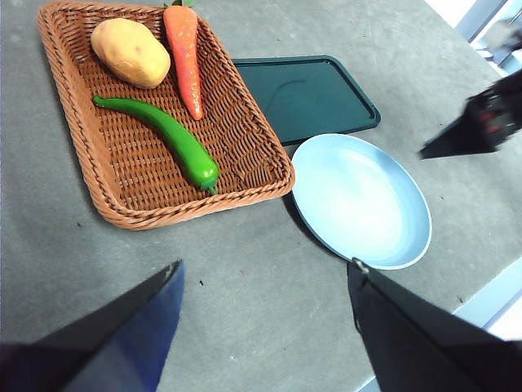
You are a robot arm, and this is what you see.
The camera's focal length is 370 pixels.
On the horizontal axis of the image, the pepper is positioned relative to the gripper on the left.
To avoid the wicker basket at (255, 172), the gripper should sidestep right.
